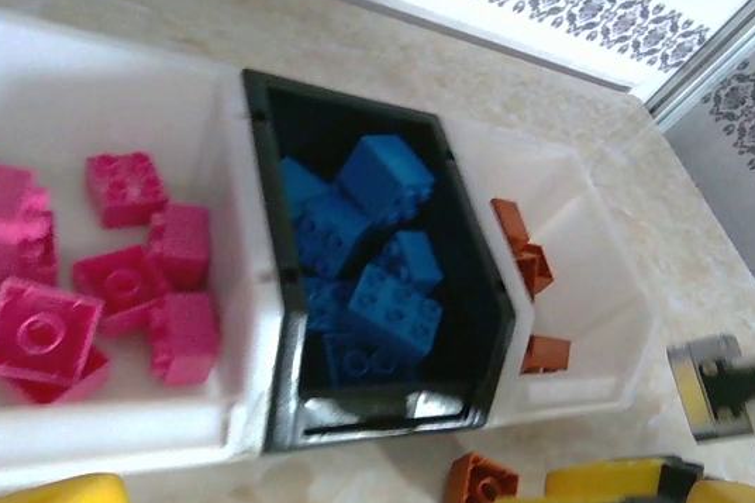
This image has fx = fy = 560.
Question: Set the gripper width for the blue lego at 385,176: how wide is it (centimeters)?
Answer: About 5.0 cm, judging by the image.

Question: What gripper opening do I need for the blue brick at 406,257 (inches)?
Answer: Around 1.4 in across.

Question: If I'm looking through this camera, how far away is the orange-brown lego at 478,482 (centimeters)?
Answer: 28.3 cm, roughly.

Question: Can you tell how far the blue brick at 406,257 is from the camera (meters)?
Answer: Roughly 0.301 m from the viewpoint.

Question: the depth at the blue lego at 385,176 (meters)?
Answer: The blue lego at 385,176 sits about 0.302 m away.

